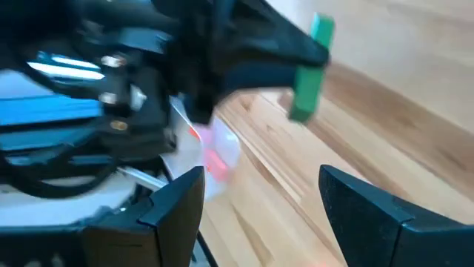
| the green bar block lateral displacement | right: 1.3 inches |
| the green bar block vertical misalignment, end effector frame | up: 1.4 inches |
